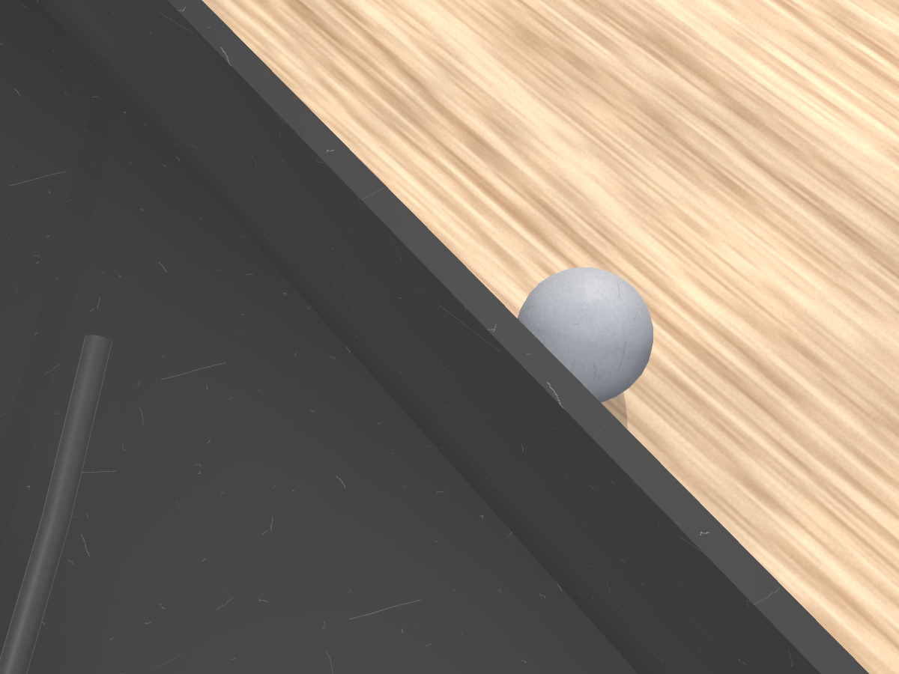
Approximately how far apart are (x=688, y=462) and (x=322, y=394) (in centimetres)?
9.5

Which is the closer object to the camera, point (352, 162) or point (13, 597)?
point (352, 162)

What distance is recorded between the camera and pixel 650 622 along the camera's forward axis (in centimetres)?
20.1

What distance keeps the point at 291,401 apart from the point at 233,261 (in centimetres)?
4.6

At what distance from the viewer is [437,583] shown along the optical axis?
0.859ft

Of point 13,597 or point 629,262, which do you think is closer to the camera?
point 13,597

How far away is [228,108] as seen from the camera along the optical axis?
0.690 ft

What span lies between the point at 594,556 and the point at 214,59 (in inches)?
4.47

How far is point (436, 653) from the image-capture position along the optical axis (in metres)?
0.255

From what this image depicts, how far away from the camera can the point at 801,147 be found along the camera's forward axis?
308 mm

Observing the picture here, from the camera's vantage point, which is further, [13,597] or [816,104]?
[816,104]

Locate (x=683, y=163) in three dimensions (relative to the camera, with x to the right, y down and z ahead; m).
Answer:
(0.067, -0.049, 0.309)

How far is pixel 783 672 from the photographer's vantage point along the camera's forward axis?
15.0cm

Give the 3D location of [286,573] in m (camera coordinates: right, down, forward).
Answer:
(-0.040, 0.058, 0.266)

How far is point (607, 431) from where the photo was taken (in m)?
0.152

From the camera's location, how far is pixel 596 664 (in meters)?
0.251

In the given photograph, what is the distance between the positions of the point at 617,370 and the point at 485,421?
6.3 centimetres
